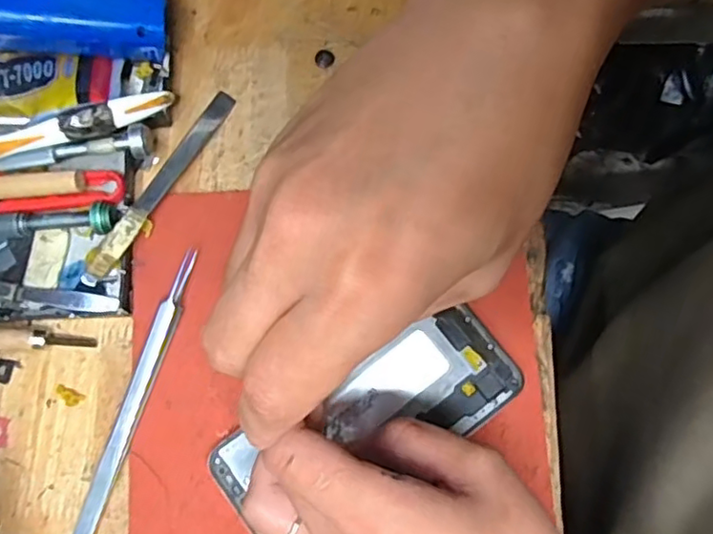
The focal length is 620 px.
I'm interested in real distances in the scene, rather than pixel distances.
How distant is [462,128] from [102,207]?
0.722ft

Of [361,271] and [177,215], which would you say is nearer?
[361,271]

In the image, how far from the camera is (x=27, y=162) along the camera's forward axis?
12.27 inches

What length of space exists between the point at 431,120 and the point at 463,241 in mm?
32

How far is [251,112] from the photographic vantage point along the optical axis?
344mm

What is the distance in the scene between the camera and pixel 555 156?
170 mm

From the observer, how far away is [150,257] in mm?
321

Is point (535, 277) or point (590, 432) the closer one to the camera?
point (535, 277)

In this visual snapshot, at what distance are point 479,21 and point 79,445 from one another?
27.1 cm

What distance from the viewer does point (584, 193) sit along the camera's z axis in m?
0.98

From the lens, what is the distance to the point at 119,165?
33.1cm

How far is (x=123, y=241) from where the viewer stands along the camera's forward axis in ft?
1.01

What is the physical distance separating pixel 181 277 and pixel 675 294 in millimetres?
257

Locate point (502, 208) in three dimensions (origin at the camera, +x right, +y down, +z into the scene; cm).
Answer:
(3.8, -1.5, 16.3)

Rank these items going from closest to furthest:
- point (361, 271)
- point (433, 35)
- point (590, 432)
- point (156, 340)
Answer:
point (361, 271), point (433, 35), point (156, 340), point (590, 432)

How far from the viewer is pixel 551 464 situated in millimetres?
308

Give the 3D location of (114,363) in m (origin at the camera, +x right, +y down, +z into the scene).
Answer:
(-0.126, 0.050, 0.315)

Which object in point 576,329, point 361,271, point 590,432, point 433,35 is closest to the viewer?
point 361,271

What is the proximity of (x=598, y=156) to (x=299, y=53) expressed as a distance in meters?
0.73

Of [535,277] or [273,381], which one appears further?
[535,277]

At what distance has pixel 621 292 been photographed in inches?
15.79

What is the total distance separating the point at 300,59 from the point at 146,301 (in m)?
0.16

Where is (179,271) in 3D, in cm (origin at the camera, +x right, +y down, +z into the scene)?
(-9.0, 0.2, 30.9)
